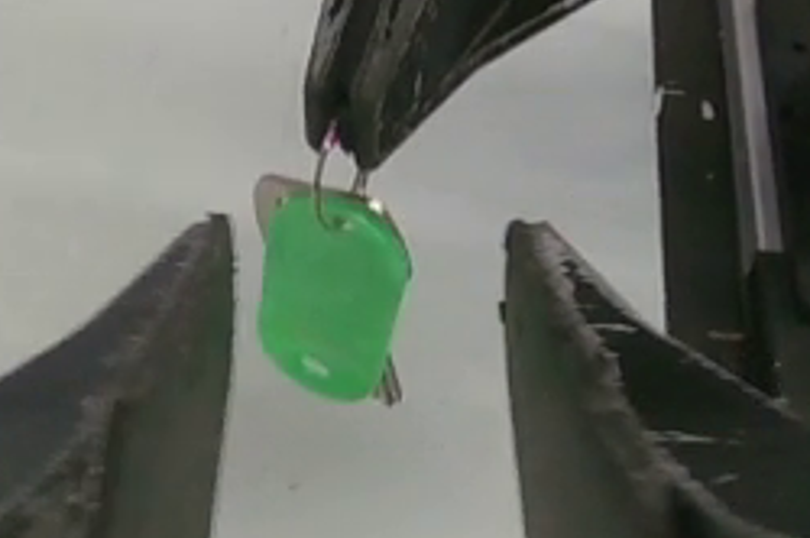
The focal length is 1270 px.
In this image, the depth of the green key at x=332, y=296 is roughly 18 cm.
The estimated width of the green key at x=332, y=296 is 2 cm.
